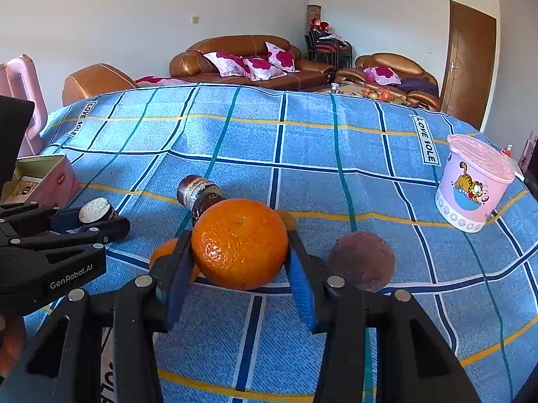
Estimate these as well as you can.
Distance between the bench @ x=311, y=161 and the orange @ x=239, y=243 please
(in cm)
Around 20.8 cm.

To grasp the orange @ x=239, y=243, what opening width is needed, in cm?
4.5 cm or so.

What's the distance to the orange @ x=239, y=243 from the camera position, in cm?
Maybe 9.8 cm.

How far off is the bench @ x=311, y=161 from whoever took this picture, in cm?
Roughly 28.0 cm.

